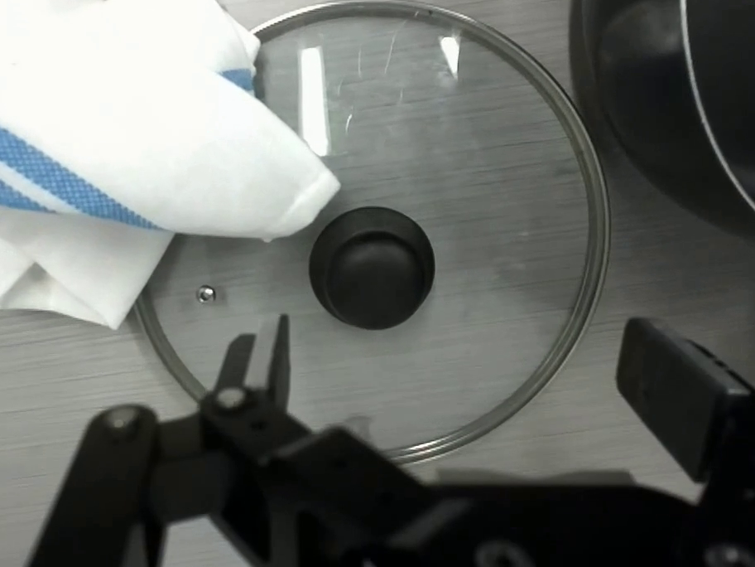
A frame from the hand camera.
(1) Between the lid located at 442,312 and the white cloth located at 111,95, which is at greater depth?
Solution: Probably the lid.
(2) Measured side to side, is the black knob larger than 0.1 metres?
Solution: No.
(3) what's the real distance the lid located at 442,312 to the black knob located at 372,250
Solution: Roughly 0.088 metres in a straight line.
